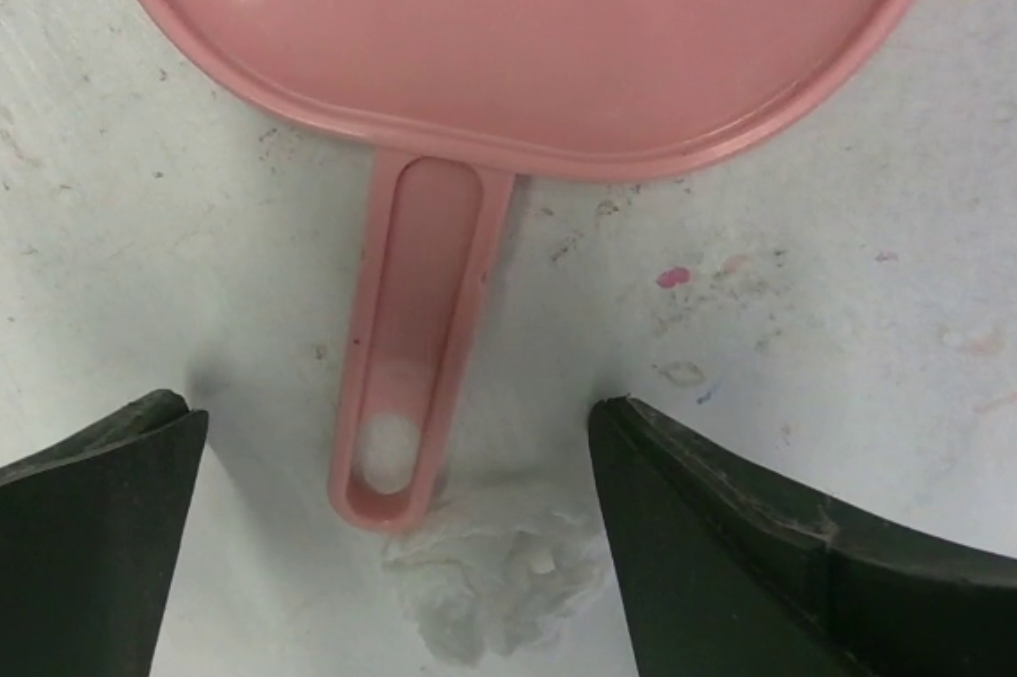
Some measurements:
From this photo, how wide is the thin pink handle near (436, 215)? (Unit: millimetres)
Roughly 22 mm.
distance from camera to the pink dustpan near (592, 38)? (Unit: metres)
Roughly 0.119 m.
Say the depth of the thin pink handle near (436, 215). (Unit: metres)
Roughly 0.133 m.
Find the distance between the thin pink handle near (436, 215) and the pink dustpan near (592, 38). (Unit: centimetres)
Roughly 3.8 cm.
